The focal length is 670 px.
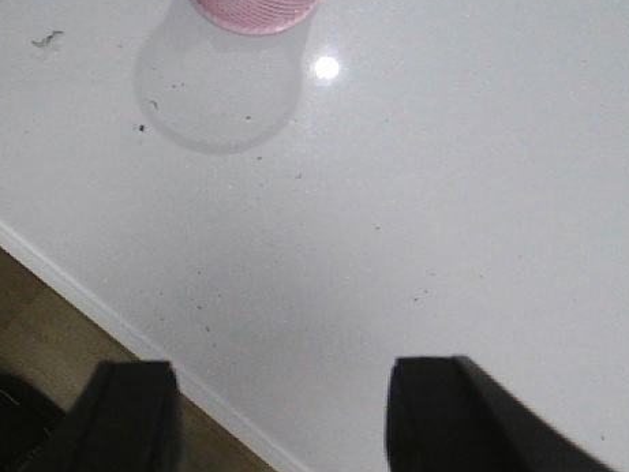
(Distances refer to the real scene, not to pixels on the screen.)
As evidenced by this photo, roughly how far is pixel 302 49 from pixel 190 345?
0.179 meters

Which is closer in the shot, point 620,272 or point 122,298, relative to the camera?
point 122,298

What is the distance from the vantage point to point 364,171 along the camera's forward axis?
36.7cm

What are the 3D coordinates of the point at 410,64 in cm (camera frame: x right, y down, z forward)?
(5.5, -9.9, 39.1)

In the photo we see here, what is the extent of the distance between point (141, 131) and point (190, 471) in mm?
769

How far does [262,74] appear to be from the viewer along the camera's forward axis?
377 millimetres

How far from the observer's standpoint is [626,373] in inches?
13.83

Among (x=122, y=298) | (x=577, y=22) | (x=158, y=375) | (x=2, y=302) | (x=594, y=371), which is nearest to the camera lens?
(x=158, y=375)

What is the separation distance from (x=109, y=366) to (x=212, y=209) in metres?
0.245

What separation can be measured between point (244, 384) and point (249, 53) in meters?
0.184

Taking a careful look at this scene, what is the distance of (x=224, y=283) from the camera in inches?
13.26

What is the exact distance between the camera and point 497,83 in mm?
395

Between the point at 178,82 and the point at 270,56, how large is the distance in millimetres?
55

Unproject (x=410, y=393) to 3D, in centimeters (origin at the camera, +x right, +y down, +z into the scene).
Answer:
(1.4, 2.4, 10.4)

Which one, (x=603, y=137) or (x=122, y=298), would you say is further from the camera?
(x=603, y=137)

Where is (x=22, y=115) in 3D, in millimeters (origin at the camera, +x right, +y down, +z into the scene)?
(-155, -64, 349)

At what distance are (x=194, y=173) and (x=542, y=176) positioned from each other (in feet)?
0.624

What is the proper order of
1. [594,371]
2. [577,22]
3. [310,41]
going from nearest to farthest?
[594,371] → [310,41] → [577,22]

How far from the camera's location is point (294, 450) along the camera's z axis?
1.040ft

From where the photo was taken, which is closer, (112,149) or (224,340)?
(224,340)

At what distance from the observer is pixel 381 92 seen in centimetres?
38.3

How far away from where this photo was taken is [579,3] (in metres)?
0.421

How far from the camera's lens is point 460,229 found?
36.4cm
